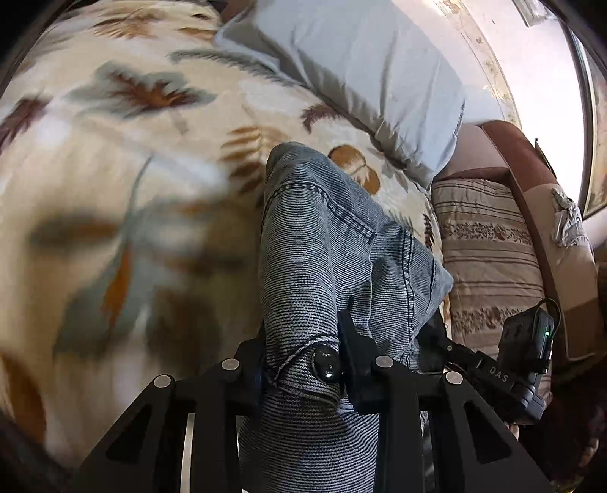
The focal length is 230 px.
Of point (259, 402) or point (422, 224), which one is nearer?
point (259, 402)

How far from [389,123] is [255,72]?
0.259 m

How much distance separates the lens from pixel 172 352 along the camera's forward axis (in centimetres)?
10.1

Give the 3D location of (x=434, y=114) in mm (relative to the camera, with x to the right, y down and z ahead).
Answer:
(279, -318, 387)

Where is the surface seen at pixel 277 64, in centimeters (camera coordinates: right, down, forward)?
(-4.7, -30.8, 27.3)

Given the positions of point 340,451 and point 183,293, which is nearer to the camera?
point 340,451

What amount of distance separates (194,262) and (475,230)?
2.291 ft

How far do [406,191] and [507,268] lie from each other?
0.370m

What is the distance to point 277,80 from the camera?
279 mm

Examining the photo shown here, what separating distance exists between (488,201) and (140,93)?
855 millimetres

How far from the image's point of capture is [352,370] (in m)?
0.075

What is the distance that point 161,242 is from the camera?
0.379 ft

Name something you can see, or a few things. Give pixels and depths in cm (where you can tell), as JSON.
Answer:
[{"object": "folded grey-blue denim pants", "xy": [323, 243], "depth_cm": 11.0}, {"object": "metal button", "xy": [325, 365], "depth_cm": 8.0}, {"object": "striped cushion", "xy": [489, 258], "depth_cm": 49.7}, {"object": "leaf-patterned blanket", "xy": [114, 171]}, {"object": "grey pillow", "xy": [372, 76], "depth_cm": 30.6}]

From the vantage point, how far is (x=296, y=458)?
0.063 metres

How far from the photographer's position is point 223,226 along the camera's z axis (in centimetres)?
14.9

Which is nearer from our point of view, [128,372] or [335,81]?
[128,372]

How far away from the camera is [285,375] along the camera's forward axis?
7.8 cm

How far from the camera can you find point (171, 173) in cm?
13.1
